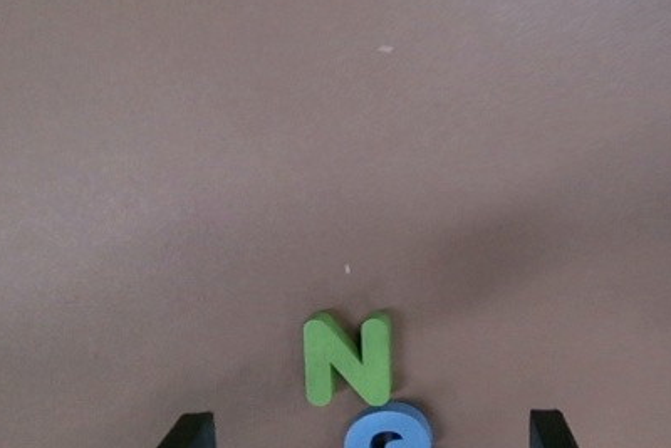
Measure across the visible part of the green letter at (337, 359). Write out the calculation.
Physical size ≈ 2.9 cm
Edge pixels: (306, 359), (390, 359)
Size in the image = 390 − 306 = 84 px
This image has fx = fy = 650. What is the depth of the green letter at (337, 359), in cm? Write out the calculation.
Distance = focal length × physical size ÷ size in the image = 650 × 2.9 ÷ 84 = 22.4 cm
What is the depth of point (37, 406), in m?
0.243
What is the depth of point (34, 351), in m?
0.240
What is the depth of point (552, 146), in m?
0.220
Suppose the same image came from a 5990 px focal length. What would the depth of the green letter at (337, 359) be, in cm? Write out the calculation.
Distance = focal length × physical size ÷ size in the image = 5990 × 2.9 ÷ 84 = 206.8 cm
